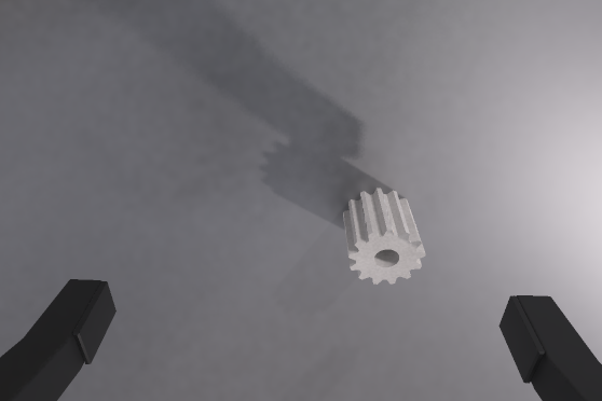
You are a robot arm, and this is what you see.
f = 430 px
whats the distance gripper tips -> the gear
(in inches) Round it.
1 inch
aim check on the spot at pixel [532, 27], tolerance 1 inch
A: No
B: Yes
A: No
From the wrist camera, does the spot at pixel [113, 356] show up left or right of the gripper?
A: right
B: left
B: left
